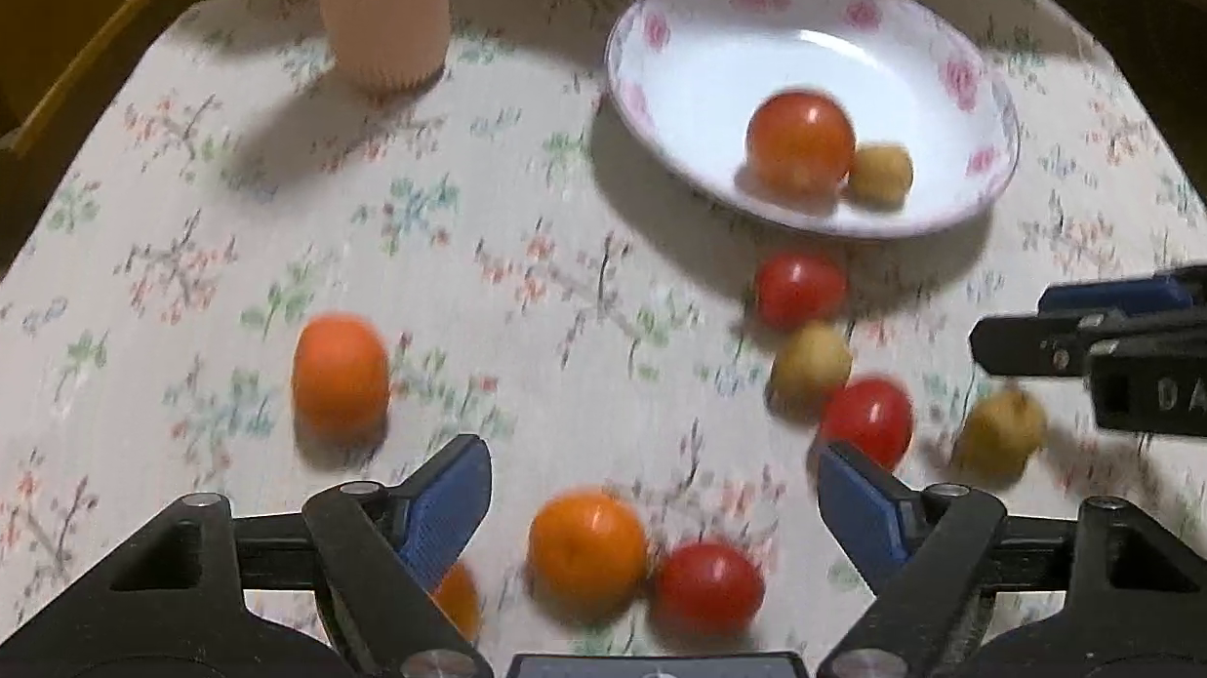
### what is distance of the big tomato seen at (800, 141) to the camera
260 millimetres

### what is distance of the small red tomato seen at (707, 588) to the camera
177 millimetres

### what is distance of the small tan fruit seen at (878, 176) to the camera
275 millimetres

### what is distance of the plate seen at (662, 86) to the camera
311 millimetres

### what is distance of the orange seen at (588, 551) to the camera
179 millimetres

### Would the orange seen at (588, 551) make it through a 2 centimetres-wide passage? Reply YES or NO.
NO

